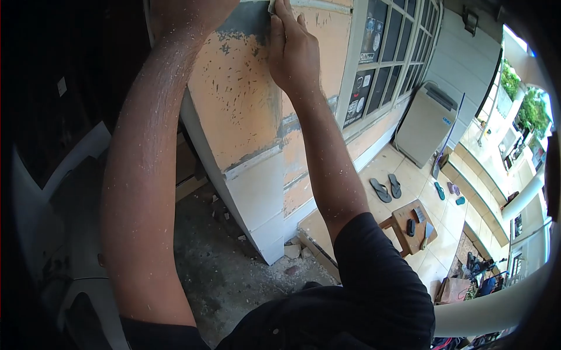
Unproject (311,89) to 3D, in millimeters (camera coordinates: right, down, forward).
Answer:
(34, -118, 223)

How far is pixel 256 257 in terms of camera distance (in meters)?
1.410

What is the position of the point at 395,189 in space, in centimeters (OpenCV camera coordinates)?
(107.3, 13.9, 152.9)

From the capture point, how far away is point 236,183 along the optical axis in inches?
15.95

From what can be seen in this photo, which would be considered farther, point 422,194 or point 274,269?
point 422,194

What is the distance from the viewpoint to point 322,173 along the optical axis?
0.294m

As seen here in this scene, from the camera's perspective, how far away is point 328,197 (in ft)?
1.026

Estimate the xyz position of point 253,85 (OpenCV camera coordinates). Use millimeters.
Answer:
(-53, -147, 265)

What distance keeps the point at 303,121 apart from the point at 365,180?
160.0cm

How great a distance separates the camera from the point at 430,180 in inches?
64.33

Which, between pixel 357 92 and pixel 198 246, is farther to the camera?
pixel 198 246

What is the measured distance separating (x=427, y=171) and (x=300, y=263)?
183.0cm

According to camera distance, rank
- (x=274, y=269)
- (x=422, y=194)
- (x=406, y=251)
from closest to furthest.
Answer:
(x=406, y=251) → (x=274, y=269) → (x=422, y=194)

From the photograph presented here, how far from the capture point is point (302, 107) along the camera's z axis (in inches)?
9.49

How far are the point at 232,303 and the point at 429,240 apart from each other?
1512mm

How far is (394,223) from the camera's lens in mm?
892

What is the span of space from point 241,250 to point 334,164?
1.435m

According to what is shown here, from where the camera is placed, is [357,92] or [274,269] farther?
[274,269]

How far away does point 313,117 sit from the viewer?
24.5 centimetres

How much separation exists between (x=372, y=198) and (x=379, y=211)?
0.475ft

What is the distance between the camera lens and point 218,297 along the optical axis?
1169 mm

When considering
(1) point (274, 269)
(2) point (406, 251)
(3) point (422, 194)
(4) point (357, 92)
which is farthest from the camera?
(3) point (422, 194)

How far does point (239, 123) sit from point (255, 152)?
0.303 ft
